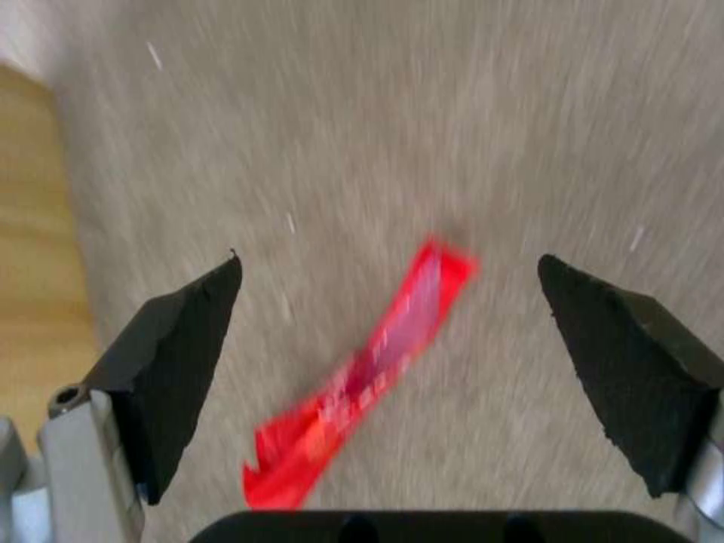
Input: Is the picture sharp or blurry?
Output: Blurry, with motion streaks
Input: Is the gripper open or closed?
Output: Open, fingers wide apart
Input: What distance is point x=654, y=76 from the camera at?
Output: Approximately 25.4cm
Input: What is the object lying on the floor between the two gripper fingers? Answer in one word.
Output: Wrapper
